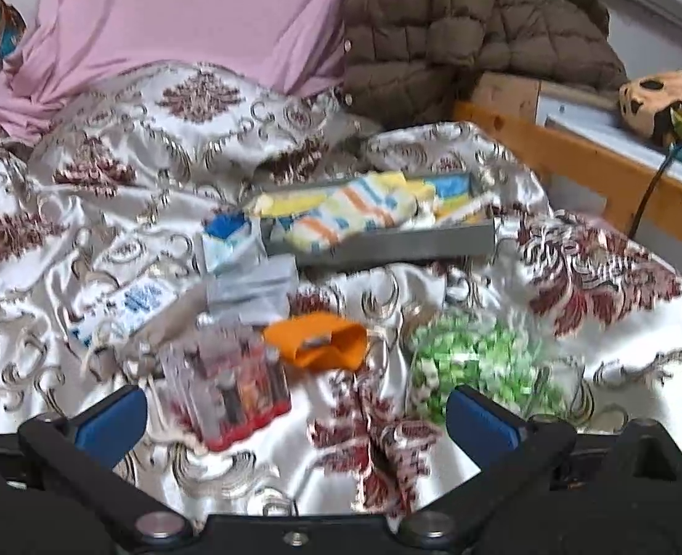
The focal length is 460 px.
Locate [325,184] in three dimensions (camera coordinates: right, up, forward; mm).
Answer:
(-24, 154, 753)

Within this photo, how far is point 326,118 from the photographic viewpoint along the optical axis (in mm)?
877

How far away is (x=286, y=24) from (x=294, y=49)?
0.282 feet

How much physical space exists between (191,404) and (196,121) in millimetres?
643

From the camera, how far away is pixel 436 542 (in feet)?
0.177

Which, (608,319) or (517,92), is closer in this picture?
(608,319)

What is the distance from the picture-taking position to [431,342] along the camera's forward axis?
1.204 feet

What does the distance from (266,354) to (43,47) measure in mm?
1024

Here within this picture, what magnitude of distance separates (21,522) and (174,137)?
80.5 centimetres

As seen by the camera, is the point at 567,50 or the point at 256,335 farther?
the point at 567,50

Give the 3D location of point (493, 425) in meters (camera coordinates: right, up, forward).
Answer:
(0.038, -0.036, 0.106)

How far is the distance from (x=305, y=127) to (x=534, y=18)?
0.549 metres

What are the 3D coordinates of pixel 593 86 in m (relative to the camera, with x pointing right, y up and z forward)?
(0.526, 0.393, 0.787)

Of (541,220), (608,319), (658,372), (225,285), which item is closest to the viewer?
(658,372)

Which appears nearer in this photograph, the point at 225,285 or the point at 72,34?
the point at 225,285

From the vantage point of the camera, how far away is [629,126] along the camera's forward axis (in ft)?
2.124

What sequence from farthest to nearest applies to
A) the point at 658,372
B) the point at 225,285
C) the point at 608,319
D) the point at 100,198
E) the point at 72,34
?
the point at 72,34, the point at 100,198, the point at 225,285, the point at 608,319, the point at 658,372

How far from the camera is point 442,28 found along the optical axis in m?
0.783

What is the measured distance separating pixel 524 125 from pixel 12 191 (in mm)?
852

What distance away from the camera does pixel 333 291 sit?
1.544ft

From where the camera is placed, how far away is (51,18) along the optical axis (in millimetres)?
853

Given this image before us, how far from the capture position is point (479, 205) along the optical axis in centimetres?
52.1

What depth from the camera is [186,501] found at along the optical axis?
27.2cm
